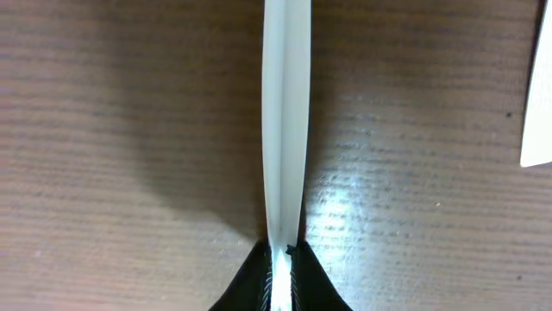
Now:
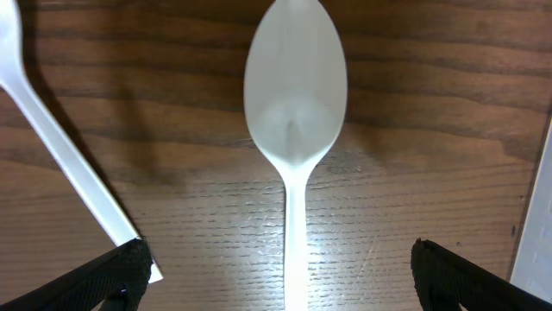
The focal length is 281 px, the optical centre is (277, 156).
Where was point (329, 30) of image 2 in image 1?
out of view
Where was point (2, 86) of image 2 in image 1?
out of view
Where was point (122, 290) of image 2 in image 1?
on the gripper
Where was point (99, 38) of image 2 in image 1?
out of view
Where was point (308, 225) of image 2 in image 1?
out of view
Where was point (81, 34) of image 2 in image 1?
out of view
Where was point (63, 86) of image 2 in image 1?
out of view
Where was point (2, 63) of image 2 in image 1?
out of view
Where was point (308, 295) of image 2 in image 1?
out of view
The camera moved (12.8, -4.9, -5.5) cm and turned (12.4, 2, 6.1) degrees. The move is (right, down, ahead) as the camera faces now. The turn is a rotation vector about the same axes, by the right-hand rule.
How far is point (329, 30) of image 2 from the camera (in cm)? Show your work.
Match in image 1: out of view, so can't triangulate
Depth ≈ 9.6 cm
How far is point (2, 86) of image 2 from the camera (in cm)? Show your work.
Match in image 1: out of view, so can't triangulate
Depth ≈ 10.7 cm
